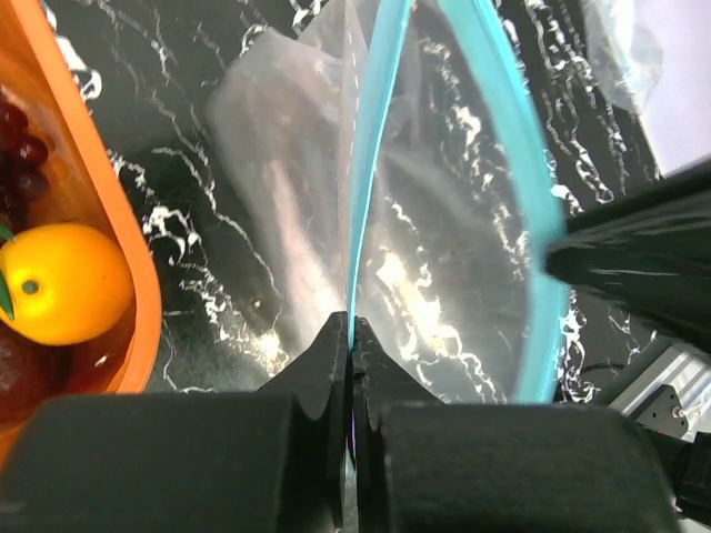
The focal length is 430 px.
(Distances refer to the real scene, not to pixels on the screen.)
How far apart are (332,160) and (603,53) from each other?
0.389 m

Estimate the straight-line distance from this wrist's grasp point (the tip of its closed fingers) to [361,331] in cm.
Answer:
2.5

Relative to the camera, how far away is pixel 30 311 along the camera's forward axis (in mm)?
204

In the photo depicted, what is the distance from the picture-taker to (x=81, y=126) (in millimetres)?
172

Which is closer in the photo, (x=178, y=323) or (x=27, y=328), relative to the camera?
(x=27, y=328)

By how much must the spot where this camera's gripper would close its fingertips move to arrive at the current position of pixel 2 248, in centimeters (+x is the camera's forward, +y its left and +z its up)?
(6.4, 17.4, 3.0)

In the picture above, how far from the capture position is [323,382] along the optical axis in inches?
3.43

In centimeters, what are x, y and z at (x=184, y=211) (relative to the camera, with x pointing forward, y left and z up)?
(34.4, 13.7, 4.7)

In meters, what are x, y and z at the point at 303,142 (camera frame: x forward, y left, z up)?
(0.384, 0.047, 0.114)

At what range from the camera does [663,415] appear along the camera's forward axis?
1.764 ft

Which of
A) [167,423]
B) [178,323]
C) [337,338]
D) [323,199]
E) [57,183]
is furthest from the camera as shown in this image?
[323,199]

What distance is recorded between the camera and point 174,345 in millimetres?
337

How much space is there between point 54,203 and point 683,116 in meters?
0.718

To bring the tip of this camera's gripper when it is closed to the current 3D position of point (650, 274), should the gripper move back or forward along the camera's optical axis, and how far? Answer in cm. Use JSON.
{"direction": "back", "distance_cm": 2.1}

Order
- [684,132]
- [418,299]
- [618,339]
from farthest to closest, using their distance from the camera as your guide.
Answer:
1. [684,132]
2. [618,339]
3. [418,299]

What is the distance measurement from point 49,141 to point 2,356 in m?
0.144

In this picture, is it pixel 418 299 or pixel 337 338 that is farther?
pixel 418 299

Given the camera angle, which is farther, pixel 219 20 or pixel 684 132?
pixel 684 132

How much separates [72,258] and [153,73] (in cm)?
19.4

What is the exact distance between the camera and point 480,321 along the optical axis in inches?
17.74

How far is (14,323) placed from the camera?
207mm

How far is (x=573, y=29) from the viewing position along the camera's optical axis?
520 mm

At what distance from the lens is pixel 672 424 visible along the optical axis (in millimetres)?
543

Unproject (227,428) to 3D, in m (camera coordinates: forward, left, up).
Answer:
(0.032, 0.010, -0.012)

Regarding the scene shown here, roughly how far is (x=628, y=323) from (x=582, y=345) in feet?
0.272

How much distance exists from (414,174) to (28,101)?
0.310 metres

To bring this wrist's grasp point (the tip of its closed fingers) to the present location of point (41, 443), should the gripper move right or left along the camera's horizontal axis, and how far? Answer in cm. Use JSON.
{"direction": "left", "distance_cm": 2.1}
